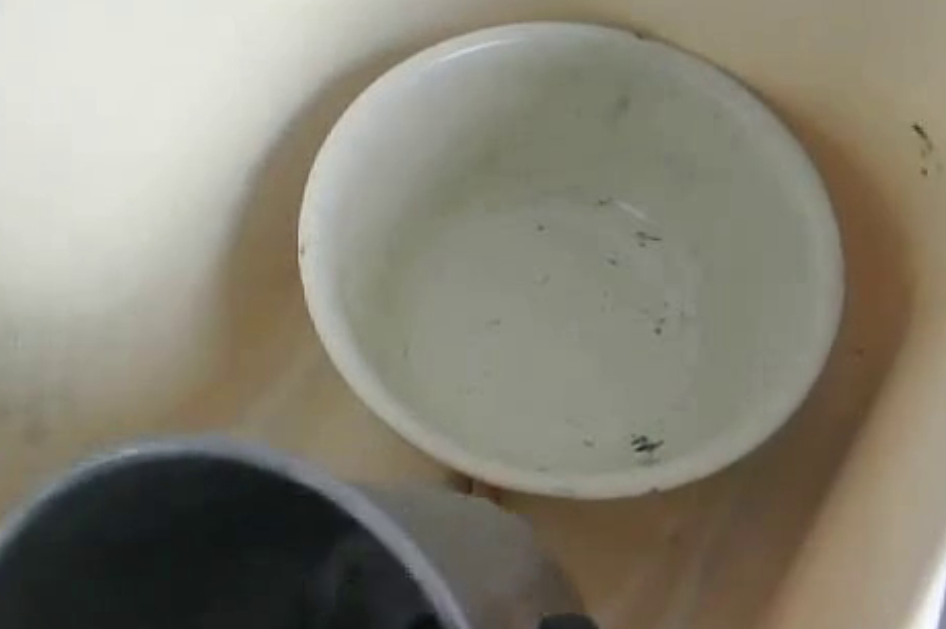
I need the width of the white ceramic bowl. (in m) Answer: 0.13 metres, roughly.
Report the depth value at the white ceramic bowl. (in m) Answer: Depth: 0.29 metres.
